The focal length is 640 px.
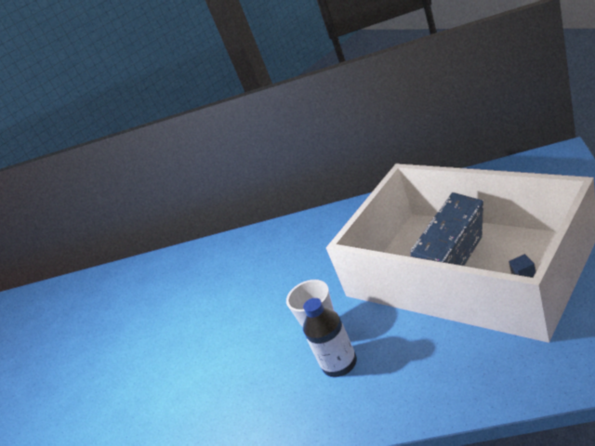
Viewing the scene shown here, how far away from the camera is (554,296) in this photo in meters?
0.947

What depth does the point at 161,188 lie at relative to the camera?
5.142 feet

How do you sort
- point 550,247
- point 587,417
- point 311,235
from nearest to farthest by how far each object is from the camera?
1. point 587,417
2. point 550,247
3. point 311,235

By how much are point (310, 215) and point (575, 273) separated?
617mm

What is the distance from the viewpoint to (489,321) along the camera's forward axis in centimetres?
100.3

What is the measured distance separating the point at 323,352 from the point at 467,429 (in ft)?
0.812

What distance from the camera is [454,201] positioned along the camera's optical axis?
3.739 ft

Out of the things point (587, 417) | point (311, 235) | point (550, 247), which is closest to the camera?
point (587, 417)

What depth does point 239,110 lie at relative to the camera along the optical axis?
1436 mm

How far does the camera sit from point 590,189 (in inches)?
40.39

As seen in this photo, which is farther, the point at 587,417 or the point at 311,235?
the point at 311,235

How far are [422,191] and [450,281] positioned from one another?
311 mm

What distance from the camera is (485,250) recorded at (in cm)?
115.8

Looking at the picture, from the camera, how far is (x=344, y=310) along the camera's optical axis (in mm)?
1167

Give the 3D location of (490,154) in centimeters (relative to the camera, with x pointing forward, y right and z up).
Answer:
(146.9, 44.7, 15.8)

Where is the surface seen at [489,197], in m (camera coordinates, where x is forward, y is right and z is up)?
(1.172, 0.355, 0.047)

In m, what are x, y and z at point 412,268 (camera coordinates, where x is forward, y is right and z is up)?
(1.030, 0.185, -0.074)

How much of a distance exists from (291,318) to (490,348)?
1.248 feet

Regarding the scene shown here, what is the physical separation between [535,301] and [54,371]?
953 millimetres

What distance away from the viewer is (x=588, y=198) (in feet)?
3.360

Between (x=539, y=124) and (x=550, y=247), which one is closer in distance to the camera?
(x=550, y=247)

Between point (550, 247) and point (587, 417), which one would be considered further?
point (550, 247)

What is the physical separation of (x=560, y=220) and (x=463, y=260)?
18.2 cm
